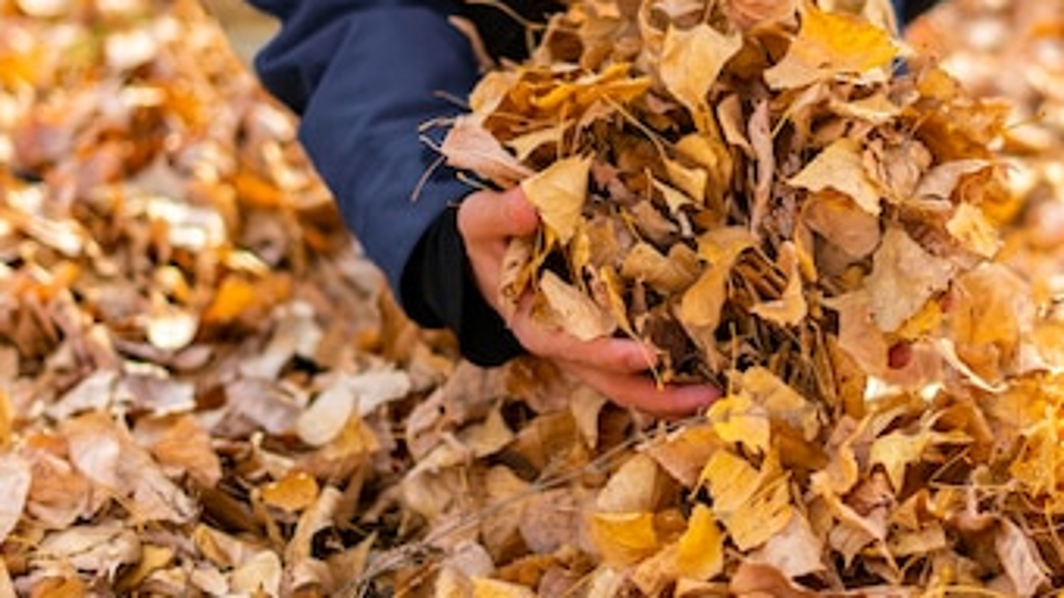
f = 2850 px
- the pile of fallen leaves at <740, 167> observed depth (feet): 5.0
